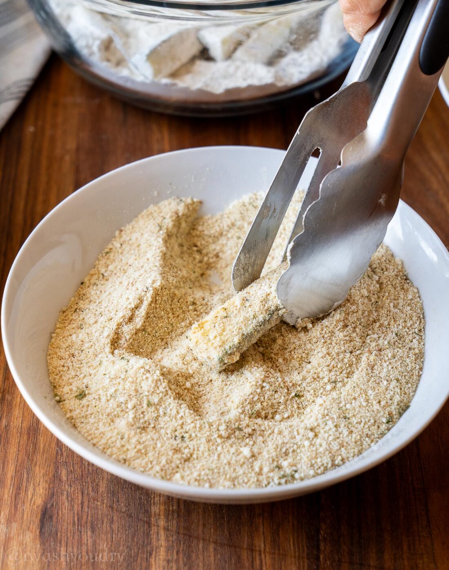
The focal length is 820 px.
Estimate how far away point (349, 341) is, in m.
0.360
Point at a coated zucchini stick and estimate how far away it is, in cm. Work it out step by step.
Position in the image: (237, 322)
Edge pixels: (197, 358), (286, 267)
Size in the image = √((286 - 197)² + (358 - 267)²) = 127 px
True size ≈ 5.5 cm
Depth = focal length × true size / size in the image = 820 × 5.5 / 127 = 35.5 cm
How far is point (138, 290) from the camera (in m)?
0.374
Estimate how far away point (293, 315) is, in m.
0.361
